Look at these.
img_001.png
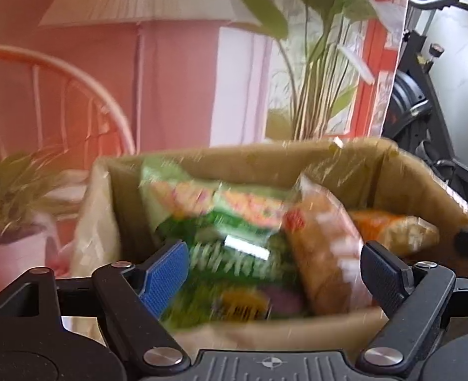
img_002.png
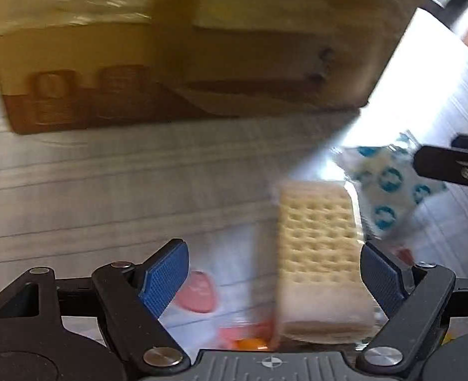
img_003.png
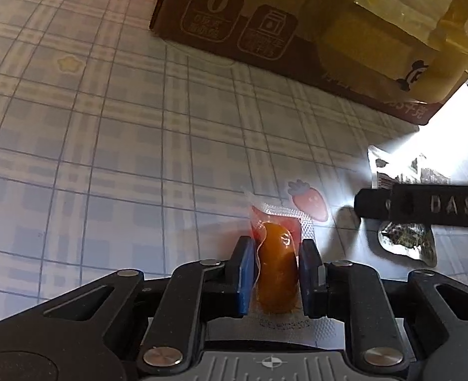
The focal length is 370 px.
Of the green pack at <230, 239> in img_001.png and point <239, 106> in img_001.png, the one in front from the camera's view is the green pack at <230, 239> in img_001.png.
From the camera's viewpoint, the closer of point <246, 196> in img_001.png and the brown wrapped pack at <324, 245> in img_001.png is the brown wrapped pack at <324, 245> in img_001.png.
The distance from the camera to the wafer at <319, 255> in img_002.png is 18.7 centimeters.
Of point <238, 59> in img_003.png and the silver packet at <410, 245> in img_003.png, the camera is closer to the silver packet at <410, 245> in img_003.png.
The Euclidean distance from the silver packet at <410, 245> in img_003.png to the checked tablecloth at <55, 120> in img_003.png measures 22.6 centimeters.
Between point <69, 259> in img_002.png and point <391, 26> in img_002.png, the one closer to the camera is point <69, 259> in img_002.png.
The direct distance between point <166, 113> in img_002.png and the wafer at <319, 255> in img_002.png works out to 14.0 centimeters.
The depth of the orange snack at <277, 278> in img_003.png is 14.3 centimeters.
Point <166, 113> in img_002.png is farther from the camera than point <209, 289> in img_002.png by 5.4 centimeters.
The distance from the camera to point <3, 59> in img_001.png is 32.4 centimeters.
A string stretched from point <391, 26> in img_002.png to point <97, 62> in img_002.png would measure 20.5 centimeters.
